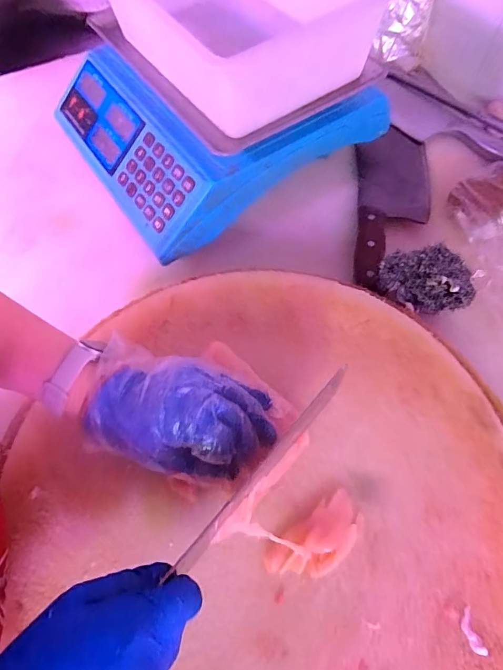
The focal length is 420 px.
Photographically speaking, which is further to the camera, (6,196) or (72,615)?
(6,196)

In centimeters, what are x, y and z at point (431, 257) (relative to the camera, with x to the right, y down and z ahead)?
(18.2, -7.8, 42.4)

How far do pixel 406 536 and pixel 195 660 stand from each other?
0.576 feet

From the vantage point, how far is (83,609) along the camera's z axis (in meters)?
0.21

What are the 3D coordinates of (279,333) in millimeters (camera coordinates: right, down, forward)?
(27, -2, 401)

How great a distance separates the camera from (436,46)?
0.66 m

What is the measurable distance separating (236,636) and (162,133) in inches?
19.50

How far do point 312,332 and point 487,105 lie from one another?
526mm

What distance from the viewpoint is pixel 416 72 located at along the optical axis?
2.221 feet

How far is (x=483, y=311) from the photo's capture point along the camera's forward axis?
46.6cm

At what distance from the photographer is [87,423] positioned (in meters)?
0.31

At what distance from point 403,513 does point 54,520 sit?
28.0cm

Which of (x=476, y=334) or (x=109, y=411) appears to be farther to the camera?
(x=476, y=334)

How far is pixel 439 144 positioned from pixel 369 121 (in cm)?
14.7

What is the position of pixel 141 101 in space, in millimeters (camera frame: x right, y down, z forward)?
(-133, -284, 511)

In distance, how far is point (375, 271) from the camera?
18.15 inches

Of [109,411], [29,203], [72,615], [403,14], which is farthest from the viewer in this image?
[403,14]

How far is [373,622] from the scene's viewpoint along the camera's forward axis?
0.29 metres

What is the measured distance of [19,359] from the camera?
1.007ft

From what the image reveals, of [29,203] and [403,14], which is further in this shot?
[403,14]

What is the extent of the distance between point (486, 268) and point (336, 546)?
0.36 metres

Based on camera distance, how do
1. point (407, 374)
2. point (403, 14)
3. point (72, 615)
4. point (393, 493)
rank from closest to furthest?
point (72, 615) → point (393, 493) → point (407, 374) → point (403, 14)

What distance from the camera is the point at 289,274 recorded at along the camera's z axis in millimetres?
425
